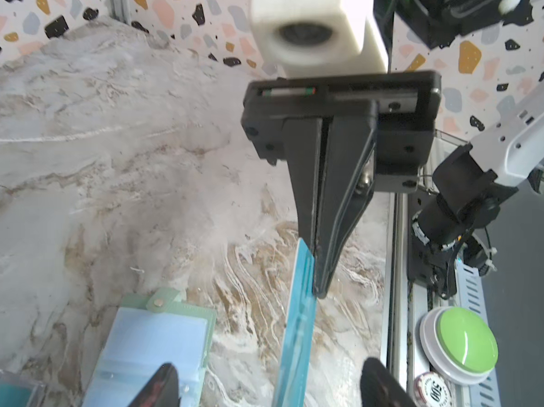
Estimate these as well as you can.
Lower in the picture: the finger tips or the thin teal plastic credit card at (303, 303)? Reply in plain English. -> The finger tips are lower in the picture.
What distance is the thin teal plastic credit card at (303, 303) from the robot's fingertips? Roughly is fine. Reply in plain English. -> Approximately 5 centimetres.
